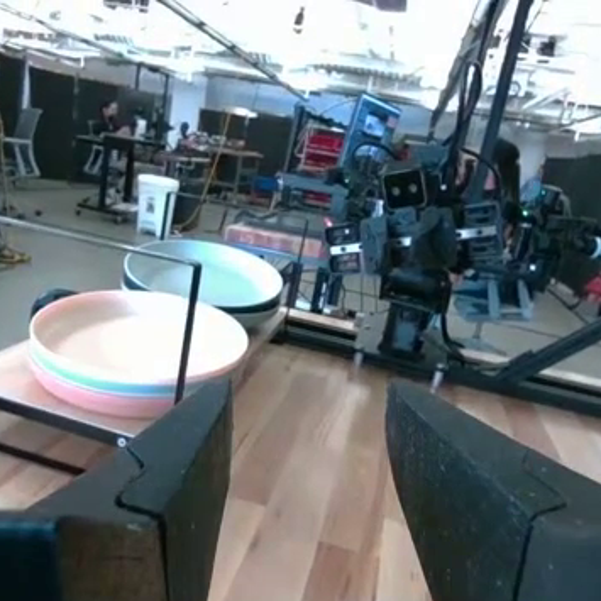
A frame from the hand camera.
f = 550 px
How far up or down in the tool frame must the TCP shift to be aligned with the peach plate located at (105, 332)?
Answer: For the arm to point straight at the peach plate located at (105, 332), its up/down shift in the end effector's frame is 14.4 cm down.
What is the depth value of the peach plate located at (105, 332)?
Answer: The z-distance from the camera to the peach plate located at (105, 332) is 52.3 cm.
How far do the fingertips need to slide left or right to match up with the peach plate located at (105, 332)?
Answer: The TCP must translate sideways to align with the peach plate located at (105, 332), by 16.4 cm to the left.
